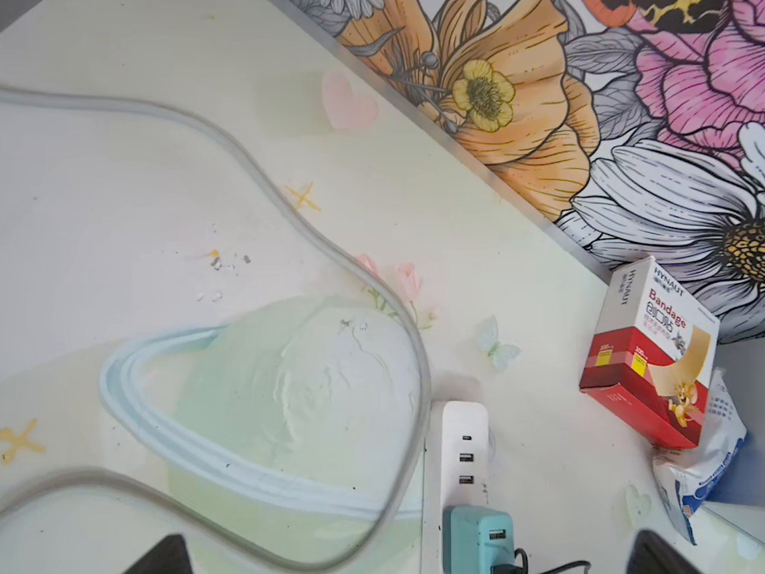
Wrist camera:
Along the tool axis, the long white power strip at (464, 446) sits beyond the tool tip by 19.3 cm.
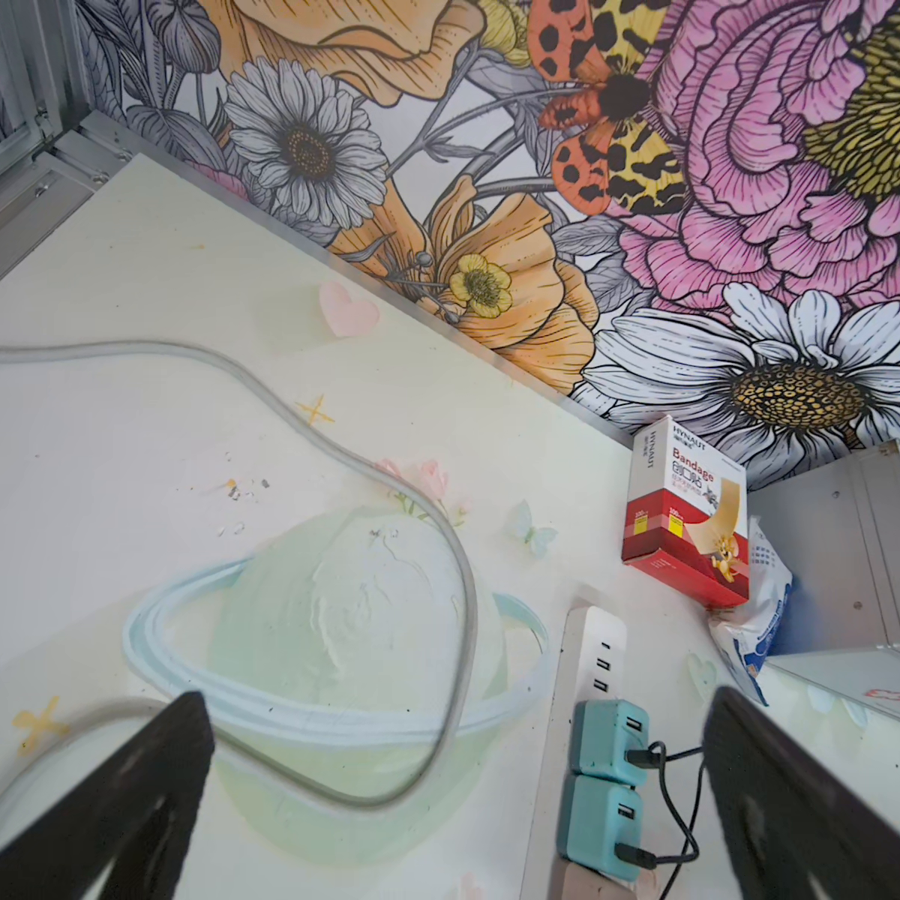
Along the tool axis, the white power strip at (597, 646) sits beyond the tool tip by 21.2 cm.
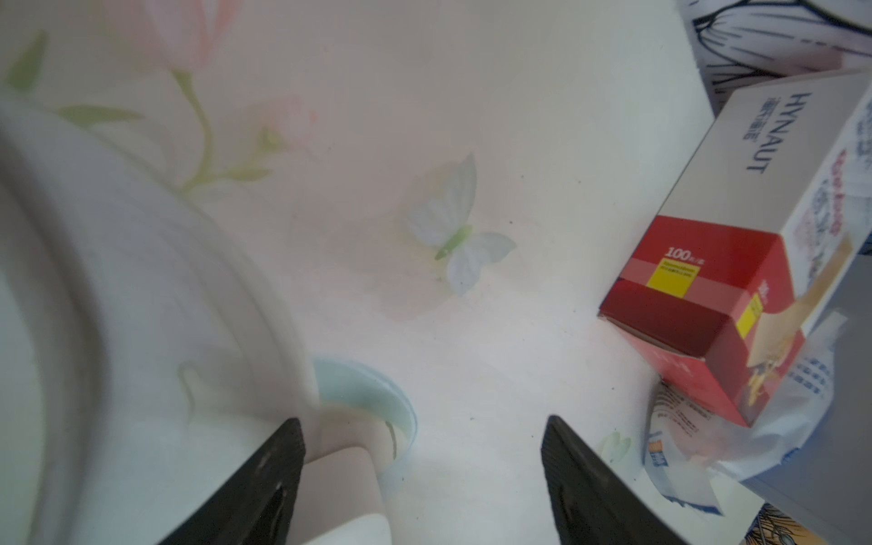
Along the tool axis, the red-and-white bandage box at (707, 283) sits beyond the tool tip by 4.9 cm.
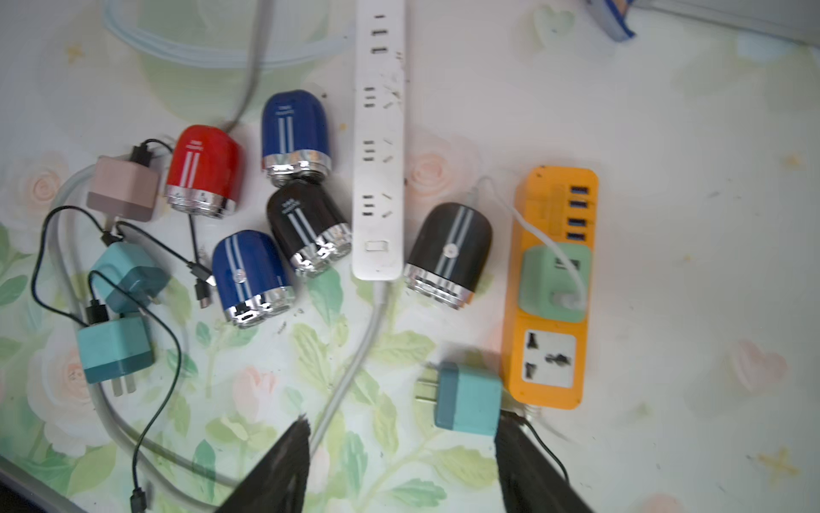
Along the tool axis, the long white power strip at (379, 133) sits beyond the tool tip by 18.5 cm.
